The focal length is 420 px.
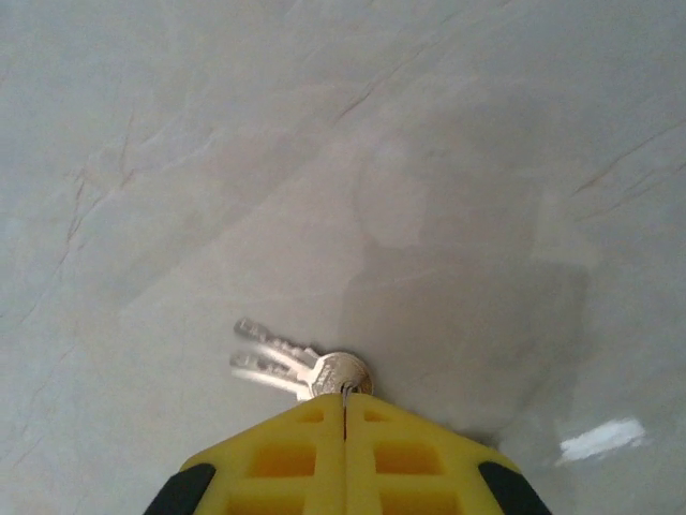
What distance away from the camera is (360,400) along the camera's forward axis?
0.09 metres

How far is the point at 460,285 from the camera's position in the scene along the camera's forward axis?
3.68 inches

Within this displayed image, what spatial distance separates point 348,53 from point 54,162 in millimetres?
89

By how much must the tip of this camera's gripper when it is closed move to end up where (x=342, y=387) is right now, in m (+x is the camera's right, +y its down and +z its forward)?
(0.000, -0.003, 0.012)

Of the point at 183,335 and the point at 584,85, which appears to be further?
the point at 183,335

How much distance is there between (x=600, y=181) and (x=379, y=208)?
44mm

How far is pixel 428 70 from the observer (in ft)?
0.28

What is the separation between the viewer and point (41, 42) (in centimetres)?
11.0

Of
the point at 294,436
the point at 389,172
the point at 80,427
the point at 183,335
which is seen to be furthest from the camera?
the point at 80,427

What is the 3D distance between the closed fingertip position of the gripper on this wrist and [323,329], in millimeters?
22

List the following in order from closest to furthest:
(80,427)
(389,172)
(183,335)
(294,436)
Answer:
(294,436), (389,172), (183,335), (80,427)

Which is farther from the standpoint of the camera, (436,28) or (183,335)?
(183,335)

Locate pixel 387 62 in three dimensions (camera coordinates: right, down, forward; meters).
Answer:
(0.010, -0.041, 0.088)

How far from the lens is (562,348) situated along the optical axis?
9.0 cm

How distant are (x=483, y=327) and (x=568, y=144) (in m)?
0.04

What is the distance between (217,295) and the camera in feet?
0.37

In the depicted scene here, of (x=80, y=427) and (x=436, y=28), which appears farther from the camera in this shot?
(x=80, y=427)

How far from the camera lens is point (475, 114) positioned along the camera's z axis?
85 mm

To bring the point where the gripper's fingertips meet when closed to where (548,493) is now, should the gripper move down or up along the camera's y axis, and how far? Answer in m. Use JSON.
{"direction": "down", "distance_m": 0.019}

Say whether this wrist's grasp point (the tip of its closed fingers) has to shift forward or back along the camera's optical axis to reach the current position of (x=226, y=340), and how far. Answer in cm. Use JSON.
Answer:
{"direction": "forward", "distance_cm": 2.2}

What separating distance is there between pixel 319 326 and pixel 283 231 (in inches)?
1.00

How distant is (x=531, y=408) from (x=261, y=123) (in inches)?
3.55

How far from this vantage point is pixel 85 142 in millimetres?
113

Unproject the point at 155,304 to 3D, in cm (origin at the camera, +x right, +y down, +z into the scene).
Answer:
(-5.1, 1.3, 11.9)

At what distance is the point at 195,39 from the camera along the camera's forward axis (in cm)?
9.8

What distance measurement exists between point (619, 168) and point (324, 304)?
0.07 m

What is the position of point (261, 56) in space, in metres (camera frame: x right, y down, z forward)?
(-0.017, -0.046, 0.095)
